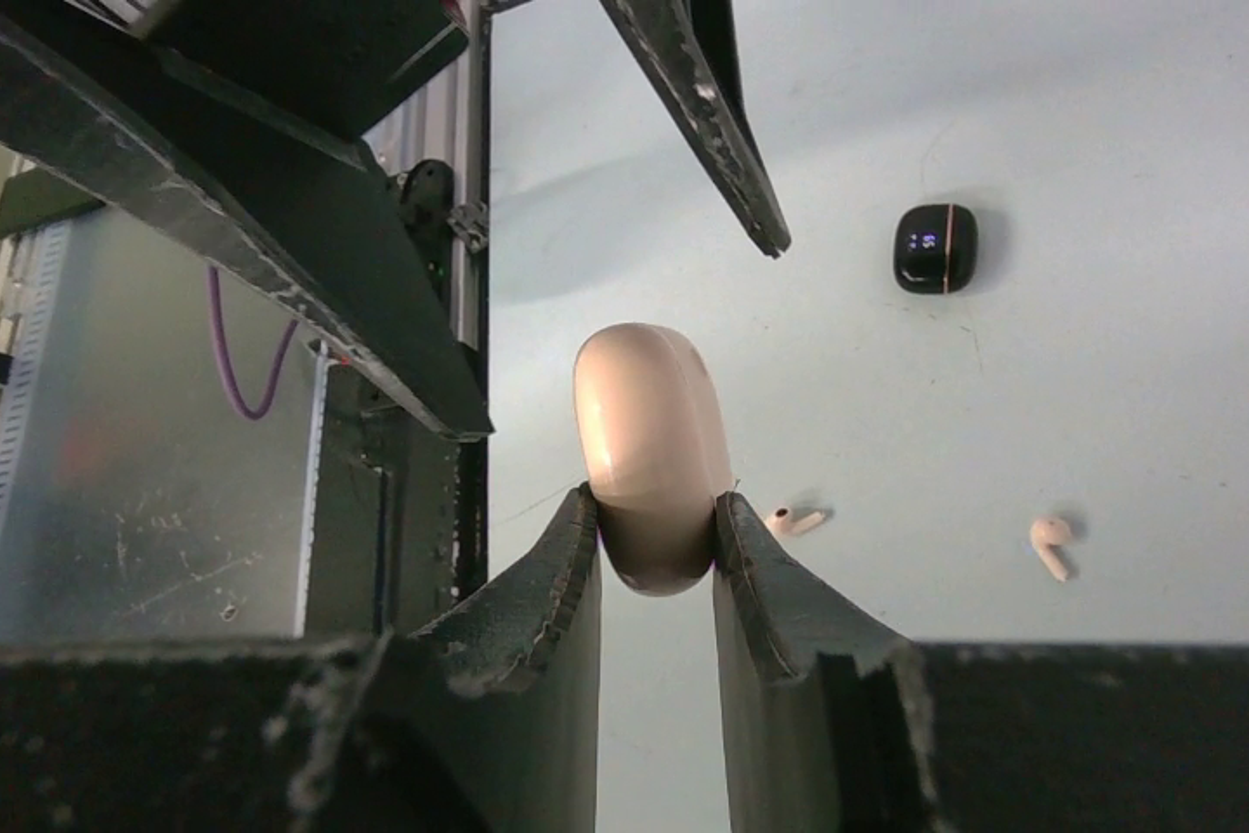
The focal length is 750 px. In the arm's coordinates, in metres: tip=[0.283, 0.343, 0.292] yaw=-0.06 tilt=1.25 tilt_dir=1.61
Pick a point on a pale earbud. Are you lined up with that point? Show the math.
Pale earbud: at (1052, 533)
Going straight down, the gripper lands at: (664, 505)
Gap right in the image ~ 0.115 m
Gap up in the image ~ 0.038 m, ignoring height (the point only appears below the landing spot because of the viewpoint)
Image right, in the arm's axes = (cos(yaw), sin(yaw)) = (cos(-0.06), sin(-0.06)) = (0.998, -0.060)
Image up, in the arm's axes = (-sin(yaw), cos(yaw)) = (0.060, 0.998)
Move = gap right * image right + gap up * image up = 0.115 * (0.998, -0.060) + 0.038 * (0.060, 0.998) = (0.117, 0.031) m
Target = tip + move = (0.283, 0.343) + (0.117, 0.031) = (0.400, 0.374) m
Distance to move = sqrt(0.117**2 + 0.031**2) = 0.121 m
Lined up (within 0.02 m)? 0.121 >= 0.02, so no
